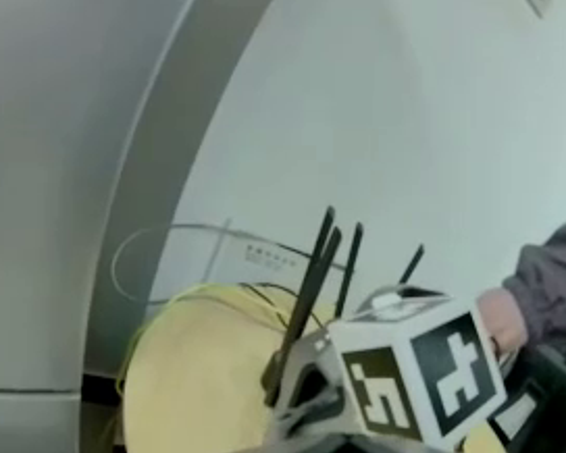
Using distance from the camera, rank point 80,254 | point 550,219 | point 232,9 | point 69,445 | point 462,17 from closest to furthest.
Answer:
point 80,254 < point 69,445 < point 232,9 < point 462,17 < point 550,219

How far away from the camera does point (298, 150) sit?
0.559 metres

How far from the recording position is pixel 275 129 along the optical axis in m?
0.538

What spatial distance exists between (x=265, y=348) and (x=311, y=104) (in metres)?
0.401

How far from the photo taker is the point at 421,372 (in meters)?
0.130

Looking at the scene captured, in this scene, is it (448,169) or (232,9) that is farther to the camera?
(448,169)

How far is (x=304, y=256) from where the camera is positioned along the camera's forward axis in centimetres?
62.0

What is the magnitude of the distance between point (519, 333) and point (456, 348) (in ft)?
0.279

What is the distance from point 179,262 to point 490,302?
502 millimetres

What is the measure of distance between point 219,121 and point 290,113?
116mm

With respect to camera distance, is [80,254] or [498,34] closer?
[80,254]

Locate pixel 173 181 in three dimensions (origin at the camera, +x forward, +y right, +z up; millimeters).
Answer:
(528, -180, 76)

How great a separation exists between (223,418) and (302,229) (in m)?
0.395

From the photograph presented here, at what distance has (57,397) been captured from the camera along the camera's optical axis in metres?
0.255

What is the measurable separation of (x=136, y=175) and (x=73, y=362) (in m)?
0.331

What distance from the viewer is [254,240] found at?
586mm

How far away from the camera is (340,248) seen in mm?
645

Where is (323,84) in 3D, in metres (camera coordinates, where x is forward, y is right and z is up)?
(0.529, 0.063, 0.245)

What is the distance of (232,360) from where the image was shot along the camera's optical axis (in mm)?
357

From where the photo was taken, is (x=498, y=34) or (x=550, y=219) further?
(x=550, y=219)

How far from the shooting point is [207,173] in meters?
0.535

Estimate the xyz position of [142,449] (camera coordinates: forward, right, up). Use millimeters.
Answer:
(209, -122, -173)

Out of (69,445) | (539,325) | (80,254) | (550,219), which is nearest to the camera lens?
(539,325)
